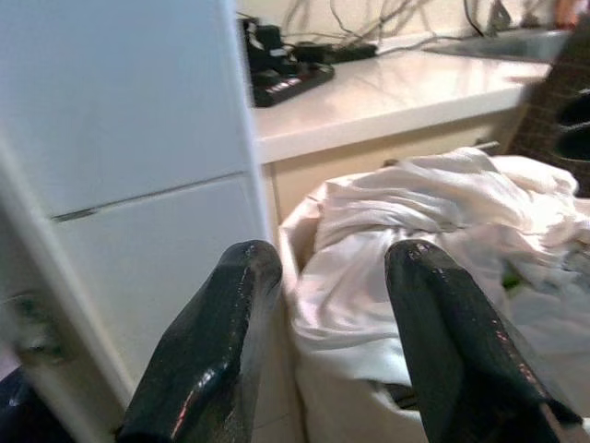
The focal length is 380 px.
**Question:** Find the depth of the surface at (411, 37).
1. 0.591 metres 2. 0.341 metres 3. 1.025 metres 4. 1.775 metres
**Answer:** 3

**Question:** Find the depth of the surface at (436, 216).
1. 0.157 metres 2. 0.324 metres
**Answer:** 2

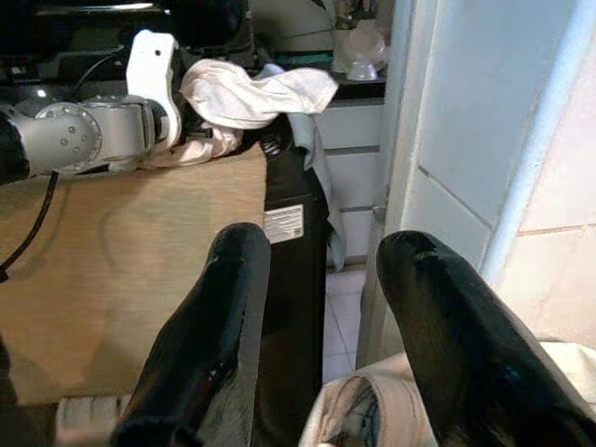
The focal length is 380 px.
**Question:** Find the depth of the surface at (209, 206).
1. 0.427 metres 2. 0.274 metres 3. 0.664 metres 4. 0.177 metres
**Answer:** 1

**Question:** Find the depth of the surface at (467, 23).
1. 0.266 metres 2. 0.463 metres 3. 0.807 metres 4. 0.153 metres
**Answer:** 1

